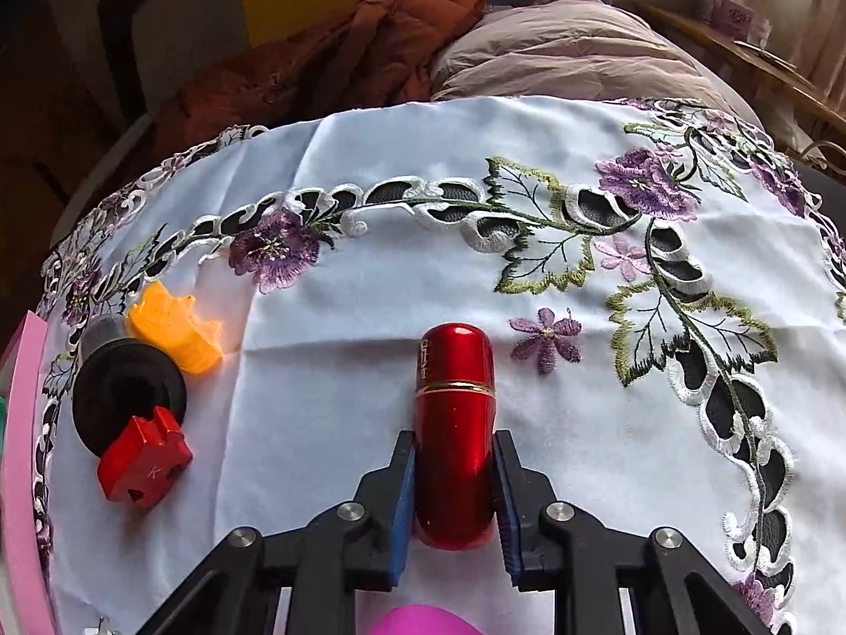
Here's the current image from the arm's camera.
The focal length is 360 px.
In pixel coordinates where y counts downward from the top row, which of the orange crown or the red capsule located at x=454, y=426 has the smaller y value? The orange crown.
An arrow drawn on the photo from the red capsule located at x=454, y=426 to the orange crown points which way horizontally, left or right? Left.
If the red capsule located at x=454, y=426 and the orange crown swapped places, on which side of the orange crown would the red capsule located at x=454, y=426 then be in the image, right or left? Left.
